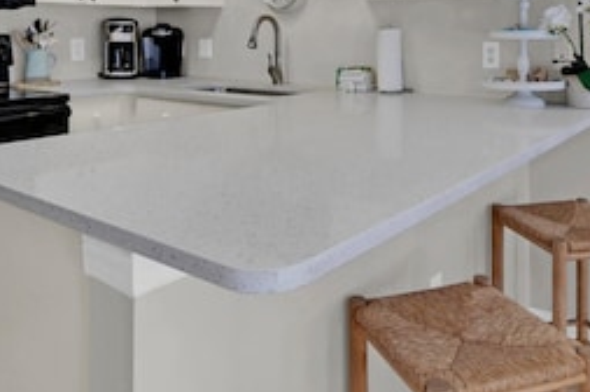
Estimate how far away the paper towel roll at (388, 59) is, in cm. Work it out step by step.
Opposite edges: (387, 27), (390, 93)
Physical span: about 29.9 cm
Apparent span = sqrt((390 - 387)^2 + (93 - 27)^2) = 66 px
Focal length: about 660 px
Depth = focal length * physical span / apparent span = 660 * 29.9 / 66 = 299.0 cm
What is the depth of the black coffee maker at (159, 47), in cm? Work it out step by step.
Opposite edges: (161, 22), (161, 78)
Physical span: about 33.7 cm
Apparent span = 78 - 22 = 56 px
Depth = focal length * physical span / apparent span = 660 * 33.7 / 56 = 397.2 cm
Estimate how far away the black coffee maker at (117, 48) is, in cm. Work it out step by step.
Opposite edges: (120, 17), (120, 79)
Physical span: about 36.7 cm
Apparent span = 79 - 17 = 62 px
Depth = focal length * physical span / apparent span = 660 * 36.7 / 62 = 390.7 cm
